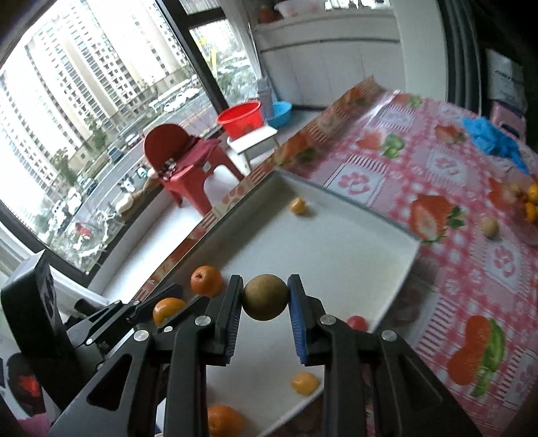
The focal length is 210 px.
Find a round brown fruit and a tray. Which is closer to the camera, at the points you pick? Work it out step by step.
Round brown fruit: pixel (266, 294), depth ≈ 10.3 cm
Tray: pixel (352, 258), depth ≈ 20.8 cm
Compare the depths: 10.3 < 20.8
Closer to the camera: round brown fruit
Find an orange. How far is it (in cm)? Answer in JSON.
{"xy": [206, 279], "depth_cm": 21.8}
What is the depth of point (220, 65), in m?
1.331
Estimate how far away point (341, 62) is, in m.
0.981
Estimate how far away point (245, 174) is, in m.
1.343
